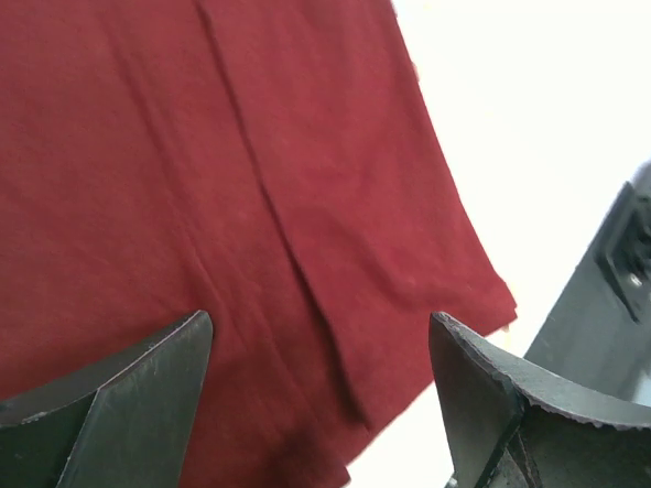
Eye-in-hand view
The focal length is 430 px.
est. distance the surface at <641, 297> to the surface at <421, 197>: 10.2in
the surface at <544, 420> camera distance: 2.6in
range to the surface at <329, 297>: 7.2in
